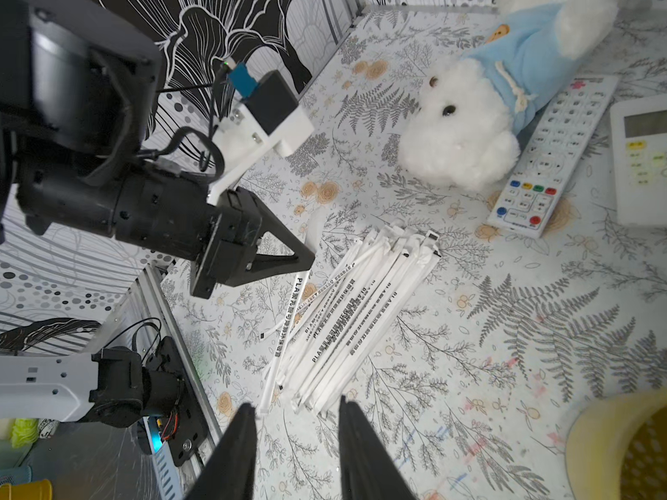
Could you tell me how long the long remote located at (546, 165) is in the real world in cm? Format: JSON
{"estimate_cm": 18.0}
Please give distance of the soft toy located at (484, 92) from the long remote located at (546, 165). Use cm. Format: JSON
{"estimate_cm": 9.9}
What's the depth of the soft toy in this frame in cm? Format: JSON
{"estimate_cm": 28.7}
